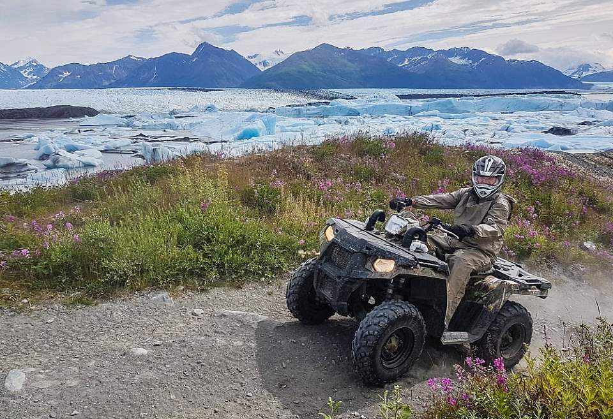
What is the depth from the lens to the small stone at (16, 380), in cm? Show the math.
Edges: (15, 369), (15, 392)
Actual span parallel to the image plane ≈ 17.5 cm
Span in the image = 392 − 369 = 23 px
Focal length ≈ 430 px
Depth = focal length × actual span ÷ span in the image = 430 × 17.5 ÷ 23 = 327.2 cm
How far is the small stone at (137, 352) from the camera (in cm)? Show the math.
Edges: (126, 352), (148, 352)
Actual span parallel to the image plane ≈ 19.1 cm
Span in the image = 148 − 126 = 22 px
Depth = focal length × actual span ÷ span in the image = 430 × 19.1 ÷ 22 = 373.3 cm
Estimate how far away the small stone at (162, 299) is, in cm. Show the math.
Edges: (152, 299), (173, 301)
Actual span parallel to the image plane ≈ 23.6 cm
Span in the image = √((173 − 152)² + (301 − 299)²) = 21 px
Depth = focal length × actual span ÷ span in the image = 430 × 23.6 ÷ 21 = 483.2 cm
